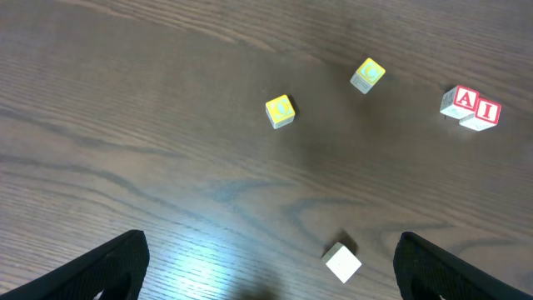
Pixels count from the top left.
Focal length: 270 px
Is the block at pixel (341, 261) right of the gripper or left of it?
right

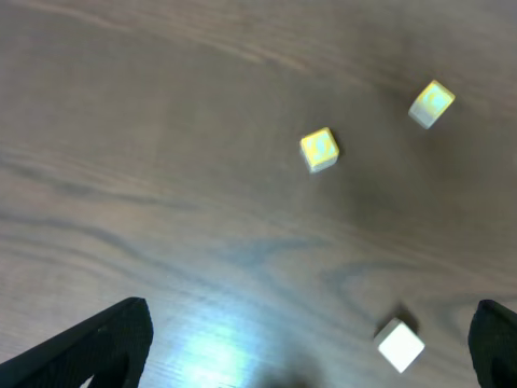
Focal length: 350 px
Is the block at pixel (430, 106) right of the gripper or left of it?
right

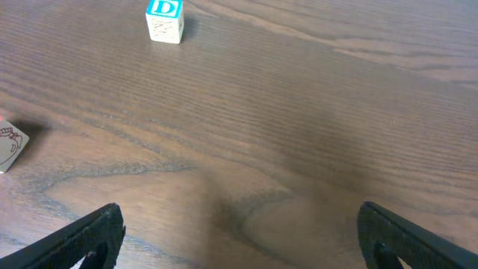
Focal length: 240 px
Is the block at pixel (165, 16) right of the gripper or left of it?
left

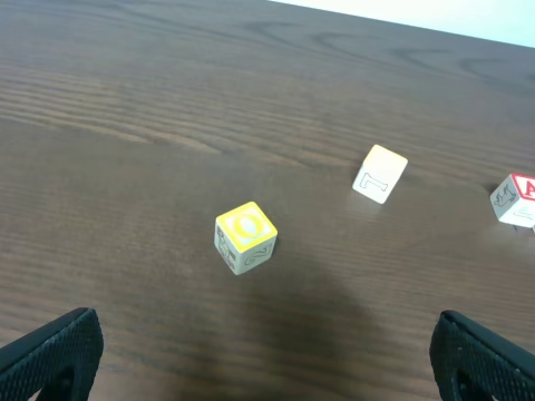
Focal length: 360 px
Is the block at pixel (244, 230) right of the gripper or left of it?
left

